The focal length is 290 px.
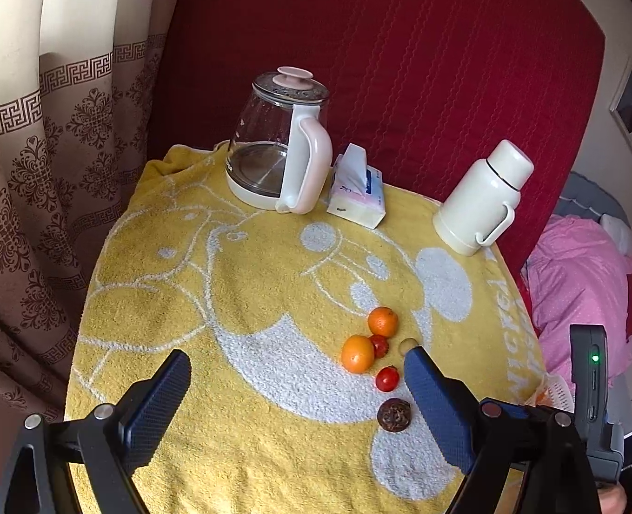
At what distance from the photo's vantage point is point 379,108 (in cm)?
83.7

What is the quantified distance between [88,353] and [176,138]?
86.6 centimetres

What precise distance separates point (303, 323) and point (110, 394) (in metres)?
0.234

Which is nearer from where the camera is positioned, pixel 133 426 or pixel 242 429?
pixel 133 426

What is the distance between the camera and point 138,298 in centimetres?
27.7

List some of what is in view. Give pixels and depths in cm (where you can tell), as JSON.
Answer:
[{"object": "fruits", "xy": [357, 353], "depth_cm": 30.2}, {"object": "red quilted panel", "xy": [393, 57], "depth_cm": 74.0}, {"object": "cream thermos", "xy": [481, 196], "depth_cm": 46.7}, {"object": "kiwi", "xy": [405, 345]}, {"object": "glass kettle", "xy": [277, 150]}, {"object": "tissue pack", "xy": [357, 187], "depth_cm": 46.3}]

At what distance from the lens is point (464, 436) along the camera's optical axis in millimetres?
64

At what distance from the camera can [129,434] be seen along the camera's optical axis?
0.186 feet

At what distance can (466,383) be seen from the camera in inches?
13.95

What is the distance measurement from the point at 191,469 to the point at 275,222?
1.133 ft

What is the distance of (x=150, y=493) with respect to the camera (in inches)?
6.09

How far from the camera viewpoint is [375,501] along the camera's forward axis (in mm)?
216

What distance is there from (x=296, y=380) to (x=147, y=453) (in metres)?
0.239

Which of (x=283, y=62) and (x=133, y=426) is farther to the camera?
(x=283, y=62)

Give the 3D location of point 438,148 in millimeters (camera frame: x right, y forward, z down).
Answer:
(445, 919, -393)

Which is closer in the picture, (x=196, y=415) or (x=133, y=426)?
(x=133, y=426)

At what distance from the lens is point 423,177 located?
97.6 centimetres

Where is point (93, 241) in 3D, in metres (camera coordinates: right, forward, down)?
(-0.605, 0.609, -0.052)
